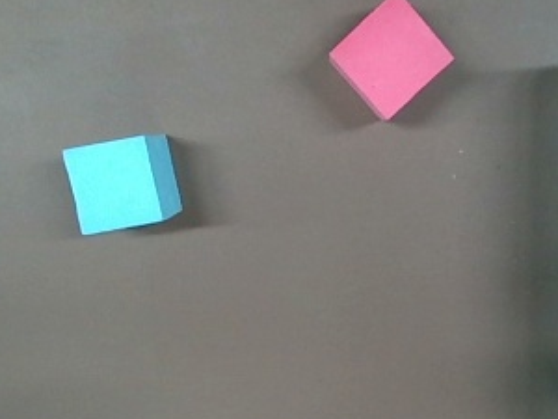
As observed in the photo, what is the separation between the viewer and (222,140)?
1.825 feet

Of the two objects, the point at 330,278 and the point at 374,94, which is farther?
the point at 330,278

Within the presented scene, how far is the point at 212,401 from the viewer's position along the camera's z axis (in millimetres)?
581

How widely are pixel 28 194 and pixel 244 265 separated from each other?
0.176 metres

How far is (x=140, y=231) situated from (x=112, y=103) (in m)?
0.099

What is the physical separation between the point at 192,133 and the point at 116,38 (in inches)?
3.49

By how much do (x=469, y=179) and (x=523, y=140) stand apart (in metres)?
0.050

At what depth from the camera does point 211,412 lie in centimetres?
58.2

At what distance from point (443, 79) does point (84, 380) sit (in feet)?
1.214

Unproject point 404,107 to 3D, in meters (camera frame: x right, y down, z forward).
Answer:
(0.095, -0.076, 0.542)

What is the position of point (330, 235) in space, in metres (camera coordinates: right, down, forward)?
(0.040, 0.021, 0.558)

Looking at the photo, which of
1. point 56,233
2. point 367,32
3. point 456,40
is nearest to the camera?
point 367,32

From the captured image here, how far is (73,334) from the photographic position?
583mm

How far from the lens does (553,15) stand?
0.527 meters

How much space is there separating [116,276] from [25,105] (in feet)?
0.480

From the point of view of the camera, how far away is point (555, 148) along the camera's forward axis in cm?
53.6

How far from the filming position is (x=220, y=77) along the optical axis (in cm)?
55.1

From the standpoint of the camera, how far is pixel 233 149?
0.556 m

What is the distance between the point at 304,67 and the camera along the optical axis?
545 mm

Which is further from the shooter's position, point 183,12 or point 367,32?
point 183,12

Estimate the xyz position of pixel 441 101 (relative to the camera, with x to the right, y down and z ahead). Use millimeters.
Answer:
(122, -80, 540)

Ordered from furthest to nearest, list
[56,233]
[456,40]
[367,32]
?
[56,233] > [456,40] > [367,32]

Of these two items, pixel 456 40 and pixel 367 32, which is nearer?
pixel 367 32
